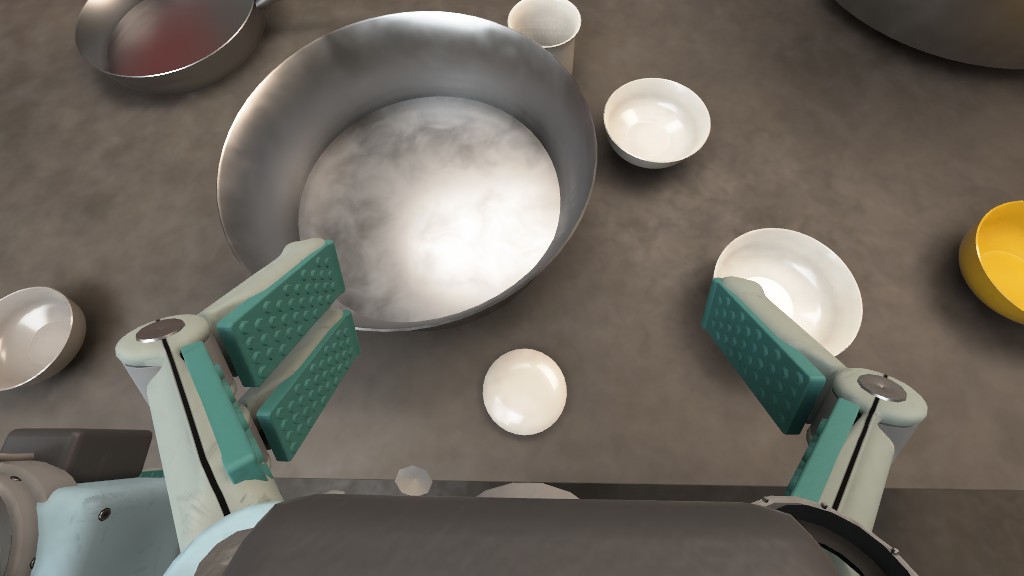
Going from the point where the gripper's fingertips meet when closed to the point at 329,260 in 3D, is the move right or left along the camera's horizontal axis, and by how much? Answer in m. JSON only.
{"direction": "left", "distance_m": 0.060}

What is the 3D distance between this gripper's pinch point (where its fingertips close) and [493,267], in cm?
44.4

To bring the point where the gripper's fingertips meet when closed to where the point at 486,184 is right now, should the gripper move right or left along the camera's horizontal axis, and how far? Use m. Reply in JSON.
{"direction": "left", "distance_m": 0.045}

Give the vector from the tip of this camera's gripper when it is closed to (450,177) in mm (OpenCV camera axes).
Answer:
(-103, -181, 494)

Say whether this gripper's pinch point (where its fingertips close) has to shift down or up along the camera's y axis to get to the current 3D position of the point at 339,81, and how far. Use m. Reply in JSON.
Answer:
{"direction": "up", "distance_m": 0.324}

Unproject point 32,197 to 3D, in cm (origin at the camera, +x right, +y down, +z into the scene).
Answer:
(-78.8, -14.9, 64.5)

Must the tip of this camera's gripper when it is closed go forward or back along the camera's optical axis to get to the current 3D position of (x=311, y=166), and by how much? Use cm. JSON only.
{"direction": "forward", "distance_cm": 50.4}

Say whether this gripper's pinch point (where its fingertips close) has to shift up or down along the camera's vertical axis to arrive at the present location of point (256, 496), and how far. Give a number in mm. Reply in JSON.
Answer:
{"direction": "down", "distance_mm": 24}

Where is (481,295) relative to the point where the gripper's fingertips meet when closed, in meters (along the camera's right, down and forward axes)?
(-0.048, 0.007, 0.428)

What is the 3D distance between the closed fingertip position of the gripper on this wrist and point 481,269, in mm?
445

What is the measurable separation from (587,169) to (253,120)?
1.504 ft

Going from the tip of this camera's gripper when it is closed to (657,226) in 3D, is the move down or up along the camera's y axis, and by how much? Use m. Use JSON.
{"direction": "up", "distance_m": 0.097}

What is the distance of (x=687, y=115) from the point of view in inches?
24.79

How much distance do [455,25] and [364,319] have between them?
45.2 cm

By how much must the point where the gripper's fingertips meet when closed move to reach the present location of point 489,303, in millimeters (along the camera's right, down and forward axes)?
(-29, 13, 293)

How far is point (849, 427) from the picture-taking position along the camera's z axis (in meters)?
0.07

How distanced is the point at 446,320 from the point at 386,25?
1.537ft

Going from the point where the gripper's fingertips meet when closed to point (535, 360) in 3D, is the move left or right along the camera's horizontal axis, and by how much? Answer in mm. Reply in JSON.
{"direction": "right", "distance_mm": 27}

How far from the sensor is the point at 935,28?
24.95 inches

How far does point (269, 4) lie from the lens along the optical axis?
71.8 cm
